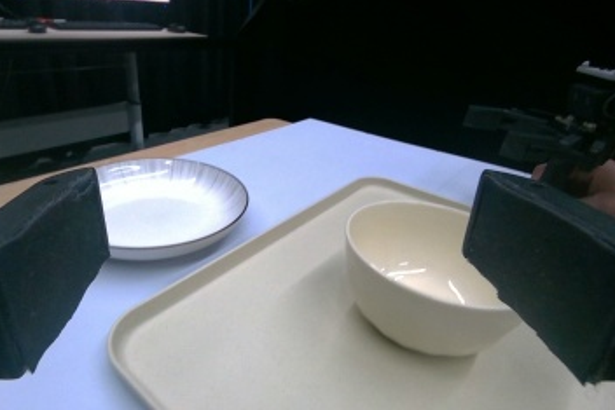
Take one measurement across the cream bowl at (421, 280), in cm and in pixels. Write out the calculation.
Actual size ≈ 11.7 cm
Opposite edges: (384, 202), (459, 356)
Apparent size = √((459 - 384)² + (356 - 202)²) = 171 px
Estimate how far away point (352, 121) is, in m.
1.15
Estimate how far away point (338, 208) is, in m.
0.42
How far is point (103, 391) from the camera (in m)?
0.21
